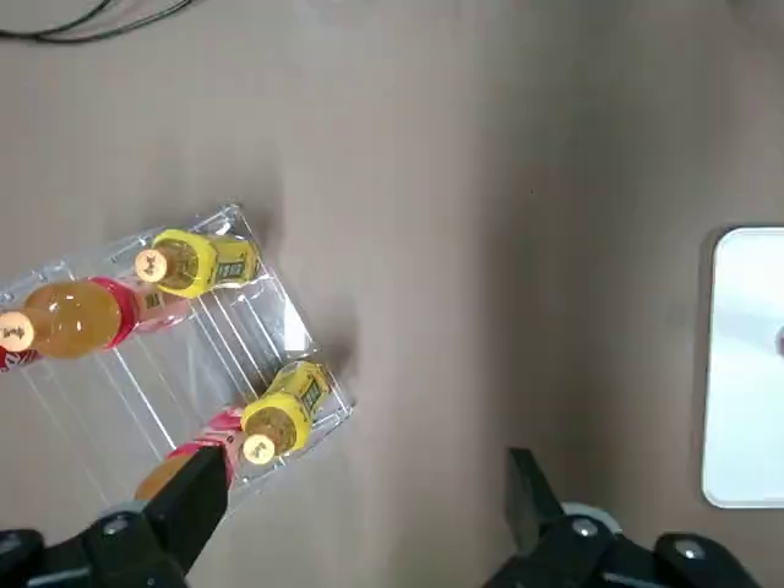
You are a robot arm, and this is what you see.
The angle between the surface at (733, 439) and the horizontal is 0°.
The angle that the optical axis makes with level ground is 85°.
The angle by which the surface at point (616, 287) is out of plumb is 90°.
